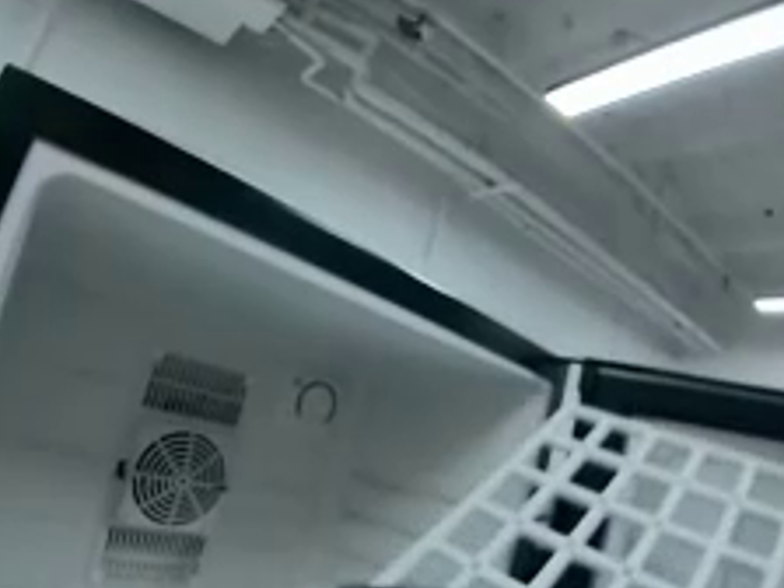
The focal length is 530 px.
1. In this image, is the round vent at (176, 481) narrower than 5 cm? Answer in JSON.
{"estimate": false}
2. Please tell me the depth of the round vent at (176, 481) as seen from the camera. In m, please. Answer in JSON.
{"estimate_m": 0.424}
